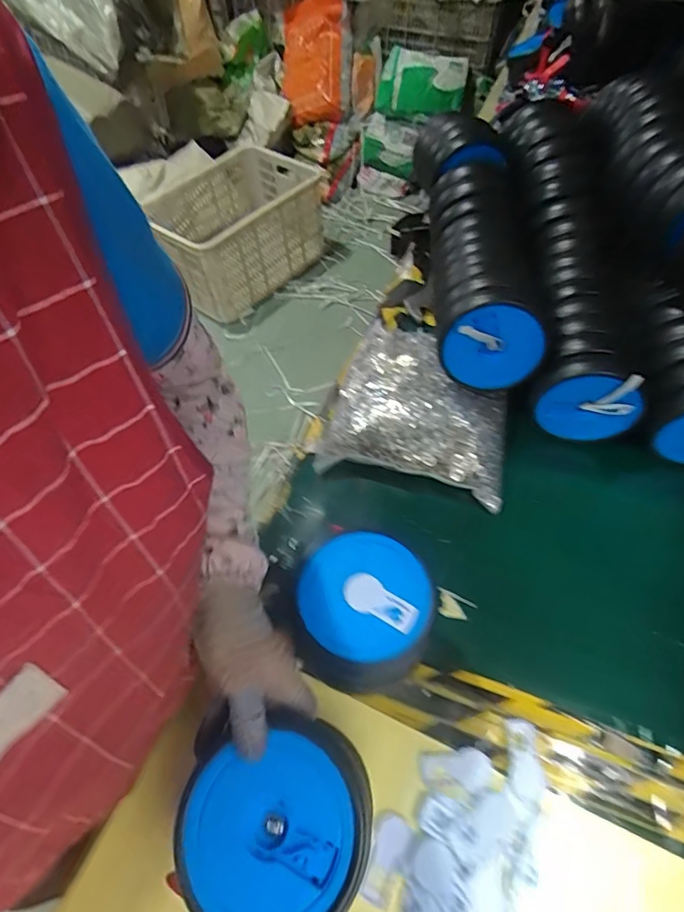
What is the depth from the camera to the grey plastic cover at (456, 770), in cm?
45.6
